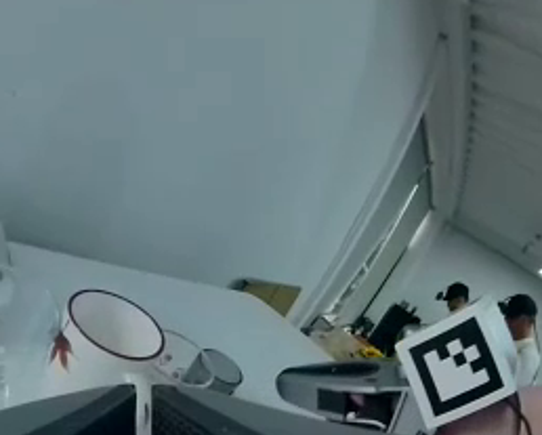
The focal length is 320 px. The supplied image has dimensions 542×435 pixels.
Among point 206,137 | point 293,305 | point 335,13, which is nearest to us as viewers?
point 206,137

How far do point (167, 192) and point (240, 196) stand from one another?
270mm

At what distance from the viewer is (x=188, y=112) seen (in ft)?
2.18

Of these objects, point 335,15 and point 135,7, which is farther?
point 335,15

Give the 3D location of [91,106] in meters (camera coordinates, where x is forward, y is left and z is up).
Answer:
(0.483, 0.302, 0.208)

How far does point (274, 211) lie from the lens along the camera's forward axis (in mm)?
1113

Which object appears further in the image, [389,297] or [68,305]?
[389,297]

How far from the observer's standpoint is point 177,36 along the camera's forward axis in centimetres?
56.7

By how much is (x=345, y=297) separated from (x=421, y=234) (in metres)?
1.52

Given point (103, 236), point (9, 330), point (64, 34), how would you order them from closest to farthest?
point (9, 330) < point (64, 34) < point (103, 236)

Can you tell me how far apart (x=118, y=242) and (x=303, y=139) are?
0.69 metres

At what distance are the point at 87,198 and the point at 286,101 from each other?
62.5 centimetres

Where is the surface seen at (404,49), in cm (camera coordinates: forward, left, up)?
(148.4, -66.6, 76.5)

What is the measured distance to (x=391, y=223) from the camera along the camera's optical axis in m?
3.59

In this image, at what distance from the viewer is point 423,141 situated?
3.07m

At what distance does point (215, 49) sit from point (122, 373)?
669mm

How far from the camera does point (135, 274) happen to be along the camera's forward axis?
53.0 cm

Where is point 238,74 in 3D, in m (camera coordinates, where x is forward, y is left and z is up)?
(0.735, 0.060, 0.338)

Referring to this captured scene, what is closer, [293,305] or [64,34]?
[64,34]

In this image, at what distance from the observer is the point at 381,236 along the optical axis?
11.549ft

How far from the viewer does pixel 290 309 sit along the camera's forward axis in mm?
1664

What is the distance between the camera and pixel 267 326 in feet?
2.28

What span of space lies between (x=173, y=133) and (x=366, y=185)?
4.292 ft
